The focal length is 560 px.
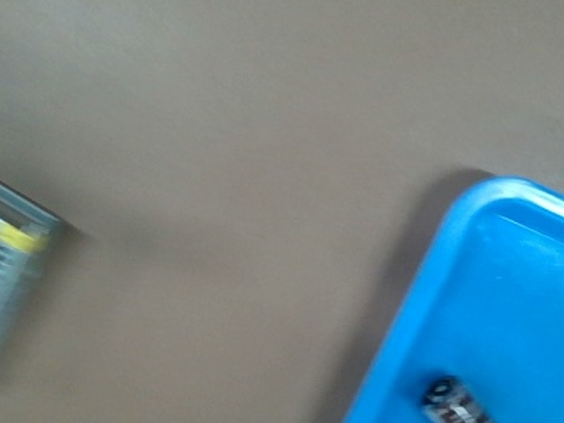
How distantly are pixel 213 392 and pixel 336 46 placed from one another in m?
0.234

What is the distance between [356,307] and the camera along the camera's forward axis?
353mm

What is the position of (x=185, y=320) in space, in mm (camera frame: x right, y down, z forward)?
(-62, 71, 362)

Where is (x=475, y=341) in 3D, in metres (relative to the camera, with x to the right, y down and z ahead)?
(0.125, 0.084, 0.348)

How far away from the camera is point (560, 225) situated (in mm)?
321

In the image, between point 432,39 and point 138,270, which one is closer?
point 432,39

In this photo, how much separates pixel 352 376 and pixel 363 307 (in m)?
0.048

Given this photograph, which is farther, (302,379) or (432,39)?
(302,379)

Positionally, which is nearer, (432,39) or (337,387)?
(432,39)

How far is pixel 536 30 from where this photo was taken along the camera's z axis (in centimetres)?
32.6

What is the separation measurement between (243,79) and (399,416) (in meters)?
0.238

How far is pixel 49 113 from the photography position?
35.2 centimetres

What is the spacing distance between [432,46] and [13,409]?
0.361m

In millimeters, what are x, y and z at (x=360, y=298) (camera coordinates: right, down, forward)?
(51, 56, 352)

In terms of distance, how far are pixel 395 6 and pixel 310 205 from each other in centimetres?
12.8

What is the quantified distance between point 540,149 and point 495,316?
0.351 ft

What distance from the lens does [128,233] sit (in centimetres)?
35.7

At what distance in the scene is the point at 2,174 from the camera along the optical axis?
35.9cm

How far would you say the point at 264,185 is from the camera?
348mm

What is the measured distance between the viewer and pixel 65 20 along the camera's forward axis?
1.130ft

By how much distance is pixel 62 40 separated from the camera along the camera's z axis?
346mm
